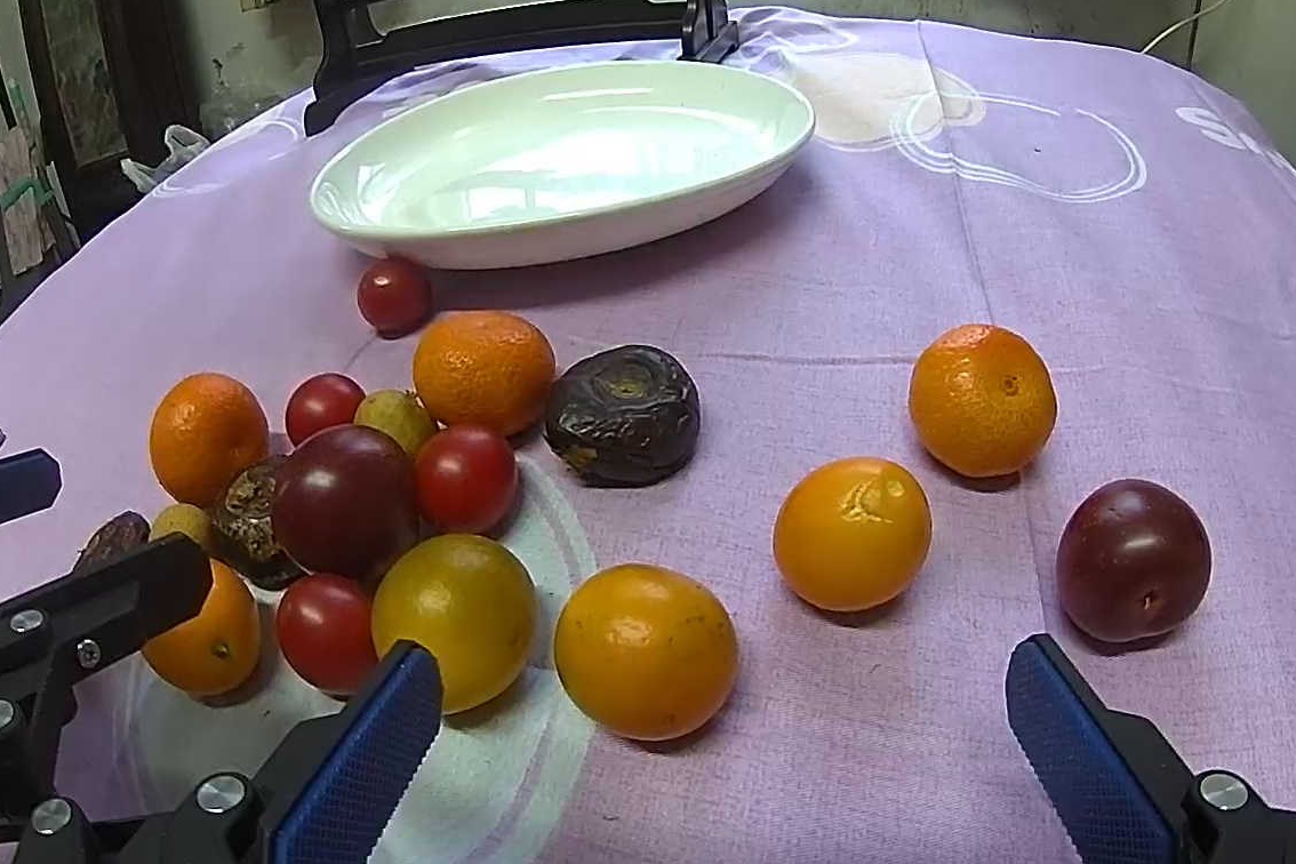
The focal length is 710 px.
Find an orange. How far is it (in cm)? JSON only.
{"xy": [645, 652], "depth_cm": 12.7}
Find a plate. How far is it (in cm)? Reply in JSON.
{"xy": [565, 166], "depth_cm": 34.8}
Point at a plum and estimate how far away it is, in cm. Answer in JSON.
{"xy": [1133, 560], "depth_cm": 13.6}
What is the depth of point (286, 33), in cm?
108.9
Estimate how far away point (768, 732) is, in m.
0.14
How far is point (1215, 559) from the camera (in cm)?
16.2
